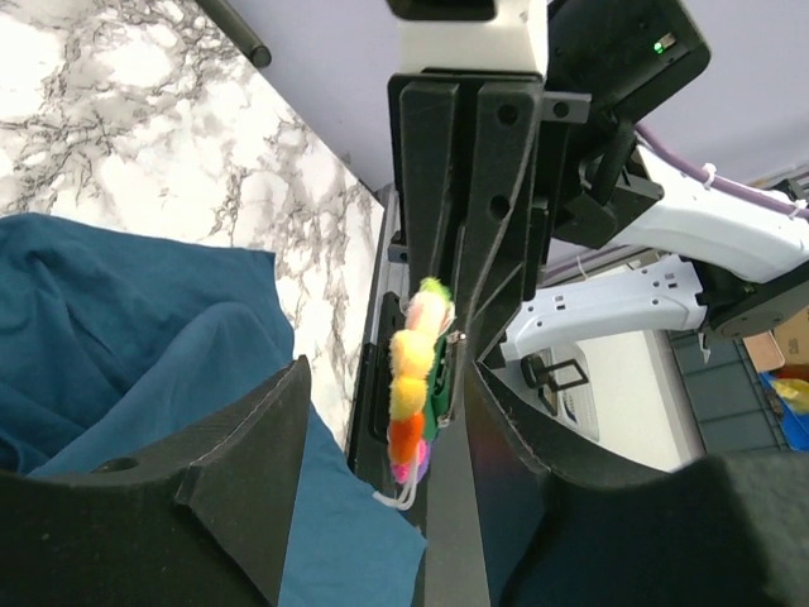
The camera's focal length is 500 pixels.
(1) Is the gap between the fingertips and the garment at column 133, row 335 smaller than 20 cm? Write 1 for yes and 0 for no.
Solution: 0
